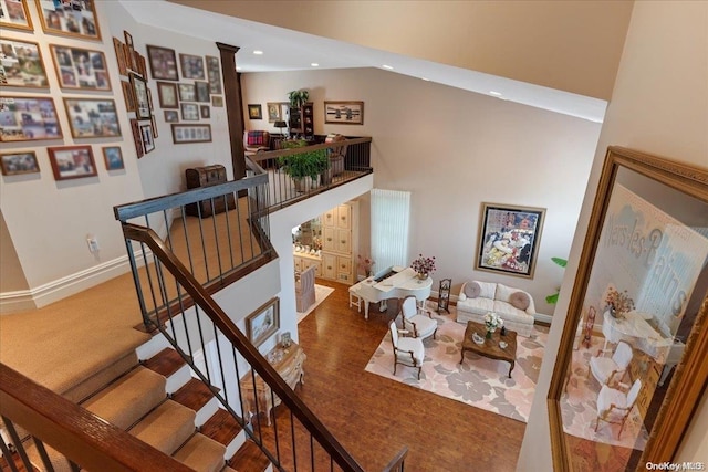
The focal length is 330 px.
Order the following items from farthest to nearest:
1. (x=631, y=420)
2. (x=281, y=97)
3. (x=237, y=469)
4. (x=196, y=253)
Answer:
1. (x=281, y=97)
2. (x=196, y=253)
3. (x=237, y=469)
4. (x=631, y=420)

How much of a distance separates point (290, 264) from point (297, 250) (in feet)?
14.0

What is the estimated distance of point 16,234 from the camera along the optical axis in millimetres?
2482

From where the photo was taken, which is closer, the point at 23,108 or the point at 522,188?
the point at 23,108

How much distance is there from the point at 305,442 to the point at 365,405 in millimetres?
1026

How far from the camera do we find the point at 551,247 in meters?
6.81

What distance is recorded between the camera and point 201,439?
203 centimetres

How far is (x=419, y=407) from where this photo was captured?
5012 millimetres

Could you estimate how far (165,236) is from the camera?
163 inches

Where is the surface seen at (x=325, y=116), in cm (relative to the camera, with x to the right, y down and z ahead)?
(-69, -292, 812)

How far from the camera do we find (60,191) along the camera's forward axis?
8.79ft

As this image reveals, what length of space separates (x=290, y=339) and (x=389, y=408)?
1.81m

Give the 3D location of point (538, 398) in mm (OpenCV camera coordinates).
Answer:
(1144, 1010, 2062)

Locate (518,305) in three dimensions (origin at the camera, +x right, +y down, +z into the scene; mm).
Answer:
(3397, 1441, 6867)

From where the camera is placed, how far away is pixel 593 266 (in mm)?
1486

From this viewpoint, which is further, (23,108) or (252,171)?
(252,171)

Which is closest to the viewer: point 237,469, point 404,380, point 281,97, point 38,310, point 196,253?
point 237,469

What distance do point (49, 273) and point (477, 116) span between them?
6.92 meters

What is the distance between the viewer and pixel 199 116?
4.86 meters

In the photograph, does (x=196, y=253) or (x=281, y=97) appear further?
(x=281, y=97)

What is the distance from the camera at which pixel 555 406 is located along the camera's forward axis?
1.69 metres

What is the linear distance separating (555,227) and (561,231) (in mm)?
137

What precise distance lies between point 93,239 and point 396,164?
6.02 m
